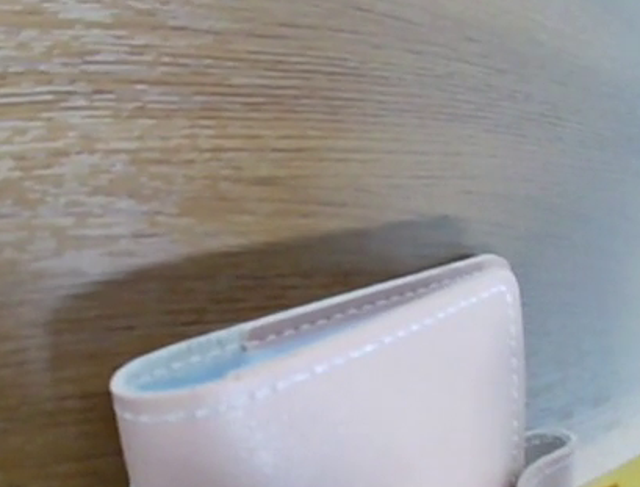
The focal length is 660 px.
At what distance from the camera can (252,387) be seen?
7.4cm

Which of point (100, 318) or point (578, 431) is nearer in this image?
point (100, 318)

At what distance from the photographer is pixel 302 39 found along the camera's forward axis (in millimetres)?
100

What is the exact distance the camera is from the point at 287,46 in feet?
0.322

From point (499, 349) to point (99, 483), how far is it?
0.065 metres

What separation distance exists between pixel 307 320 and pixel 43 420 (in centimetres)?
3.8

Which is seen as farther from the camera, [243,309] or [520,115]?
[520,115]

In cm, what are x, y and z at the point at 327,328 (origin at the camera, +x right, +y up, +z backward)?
(0.1, -1.1, -8.7)

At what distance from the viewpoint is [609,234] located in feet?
0.505

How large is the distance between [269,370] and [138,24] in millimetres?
50

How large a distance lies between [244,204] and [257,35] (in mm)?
26

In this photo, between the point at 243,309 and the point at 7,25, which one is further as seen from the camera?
the point at 243,309

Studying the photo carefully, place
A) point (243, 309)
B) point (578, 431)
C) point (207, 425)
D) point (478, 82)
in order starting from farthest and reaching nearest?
point (578, 431), point (478, 82), point (243, 309), point (207, 425)

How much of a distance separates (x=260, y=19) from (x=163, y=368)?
0.053m

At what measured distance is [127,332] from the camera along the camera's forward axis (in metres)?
0.084

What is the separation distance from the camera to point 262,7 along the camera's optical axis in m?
0.095

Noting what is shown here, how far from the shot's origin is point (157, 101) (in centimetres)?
8.6

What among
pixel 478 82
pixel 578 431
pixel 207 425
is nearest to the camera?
pixel 207 425

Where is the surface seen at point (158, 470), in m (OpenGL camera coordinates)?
(-0.019, -0.026, -0.073)

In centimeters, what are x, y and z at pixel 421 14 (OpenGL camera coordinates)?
(1.9, 4.2, -11.5)

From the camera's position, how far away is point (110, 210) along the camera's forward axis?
83 mm

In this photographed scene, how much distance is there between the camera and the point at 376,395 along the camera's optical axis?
3.31 inches

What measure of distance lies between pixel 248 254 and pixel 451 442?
4.1 cm
